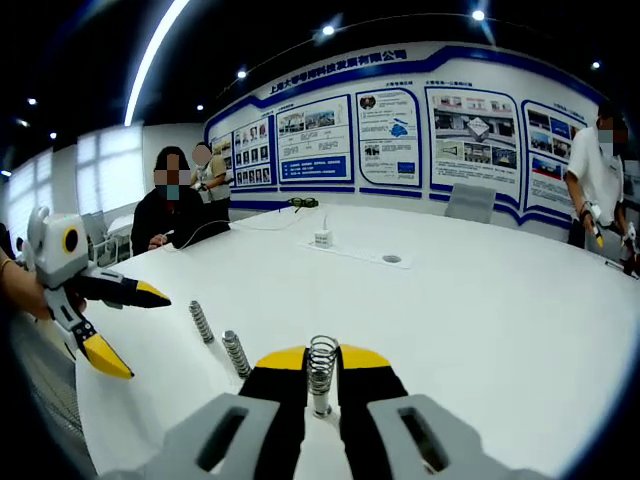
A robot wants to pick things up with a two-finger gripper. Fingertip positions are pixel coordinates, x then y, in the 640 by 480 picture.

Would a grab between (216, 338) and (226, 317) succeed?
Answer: No

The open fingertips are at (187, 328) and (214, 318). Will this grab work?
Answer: Yes

